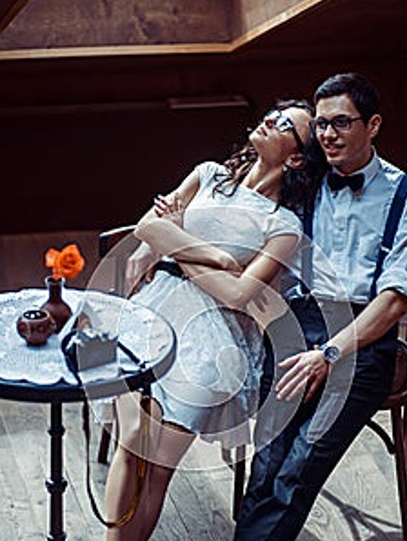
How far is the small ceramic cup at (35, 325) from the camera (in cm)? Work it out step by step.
Endpoints: (16, 328), (55, 328)
Real size: about 8.5 cm
Size in pixels = 55 - 16 = 39 px
Focal length: about 1600 px
Distance = focal length * real size / size in pixels = 1600 * 8.5 / 39 = 348.7 cm
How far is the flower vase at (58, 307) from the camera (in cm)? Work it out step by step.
Endpoints: (47, 277), (61, 328)
Real size: about 12.0 cm
Size in pixels = sqrt((61 - 47)^2 + (328 - 277)^2) = 53 px
Distance = focal length * real size / size in pixels = 1600 * 12.0 / 53 = 362.3 cm
